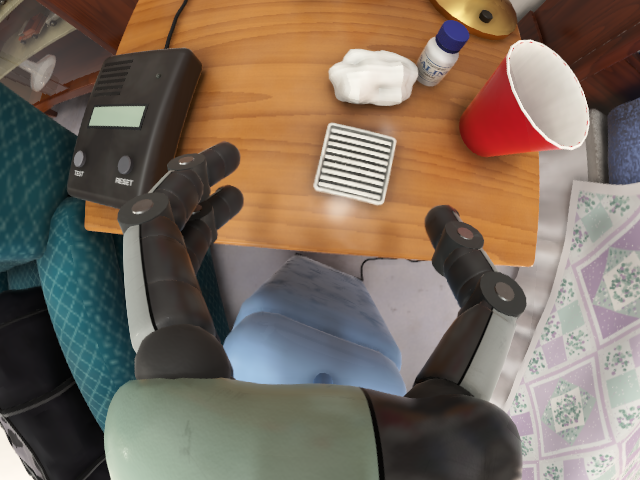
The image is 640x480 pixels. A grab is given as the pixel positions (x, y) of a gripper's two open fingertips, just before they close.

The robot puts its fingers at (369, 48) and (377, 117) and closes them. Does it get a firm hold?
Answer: Yes

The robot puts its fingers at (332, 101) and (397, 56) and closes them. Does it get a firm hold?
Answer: No

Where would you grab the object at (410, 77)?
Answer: [[371, 47], [371, 120]]

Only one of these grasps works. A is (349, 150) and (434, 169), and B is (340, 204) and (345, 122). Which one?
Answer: B

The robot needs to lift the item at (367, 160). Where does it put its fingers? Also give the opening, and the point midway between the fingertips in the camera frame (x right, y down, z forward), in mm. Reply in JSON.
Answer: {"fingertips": [[309, 155], [398, 176]], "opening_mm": 88, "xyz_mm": [33, -72, 256]}

